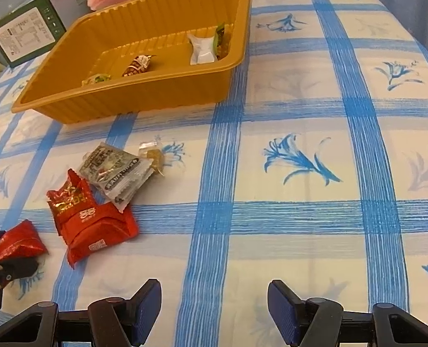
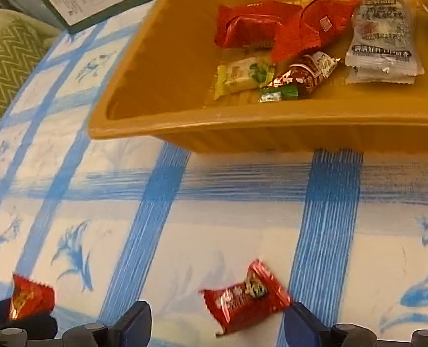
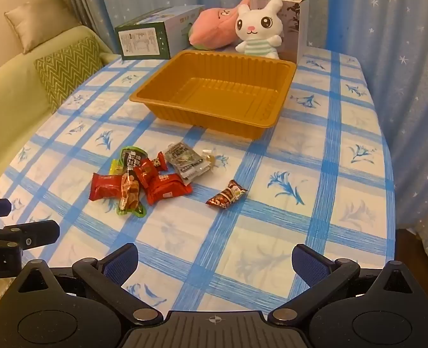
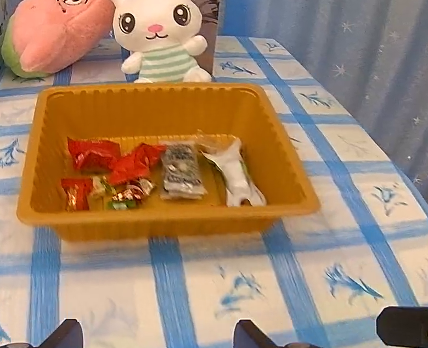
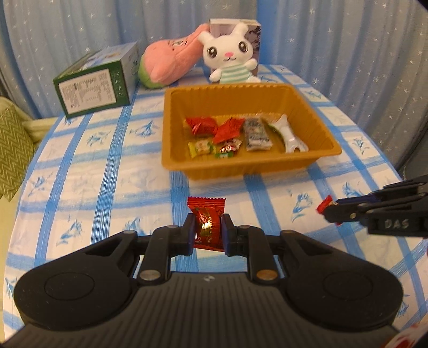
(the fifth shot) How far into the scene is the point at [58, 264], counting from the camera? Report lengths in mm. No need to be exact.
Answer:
The camera sees the point at [58, 264] at a depth of 53 mm.
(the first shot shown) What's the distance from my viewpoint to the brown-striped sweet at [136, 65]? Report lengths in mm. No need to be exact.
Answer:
In camera coordinates, the brown-striped sweet at [136, 65] has a depth of 354 mm.
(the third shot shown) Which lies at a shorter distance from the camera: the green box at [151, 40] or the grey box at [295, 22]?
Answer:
Between the grey box at [295, 22] and the green box at [151, 40], the nearer to the camera turns out to be the grey box.
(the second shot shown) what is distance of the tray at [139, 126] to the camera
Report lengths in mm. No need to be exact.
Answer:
Relative to the camera, the tray at [139, 126] sits at a depth of 188 mm.
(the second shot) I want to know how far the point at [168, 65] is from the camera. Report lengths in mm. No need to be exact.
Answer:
The camera sees the point at [168, 65] at a depth of 256 mm.
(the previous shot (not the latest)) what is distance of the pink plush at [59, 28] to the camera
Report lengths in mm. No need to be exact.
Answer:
Looking through the camera, the pink plush at [59, 28] is about 562 mm away.
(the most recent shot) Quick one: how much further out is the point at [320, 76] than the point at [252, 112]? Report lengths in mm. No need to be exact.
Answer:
The additional distance from the camera to the point at [320, 76], beyond the point at [252, 112], is 270 mm.
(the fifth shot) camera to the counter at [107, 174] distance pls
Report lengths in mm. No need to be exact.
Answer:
The estimated depth of the counter at [107, 174] from the camera is 318 mm.
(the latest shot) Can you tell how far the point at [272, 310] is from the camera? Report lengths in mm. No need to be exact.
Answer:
The point at [272, 310] appears at a camera distance of 44 mm.
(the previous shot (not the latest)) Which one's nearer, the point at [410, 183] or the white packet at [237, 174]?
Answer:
Between the point at [410, 183] and the white packet at [237, 174], the one more in the foreground is the white packet at [237, 174].
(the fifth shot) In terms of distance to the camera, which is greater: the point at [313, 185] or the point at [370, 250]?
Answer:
Measured from the camera, the farther of the point at [313, 185] and the point at [370, 250] is the point at [313, 185].
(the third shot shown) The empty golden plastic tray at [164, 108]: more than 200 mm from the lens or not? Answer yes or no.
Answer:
yes
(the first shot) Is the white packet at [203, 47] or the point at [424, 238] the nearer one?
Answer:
Between the white packet at [203, 47] and the point at [424, 238], the one closer to the camera is the point at [424, 238].
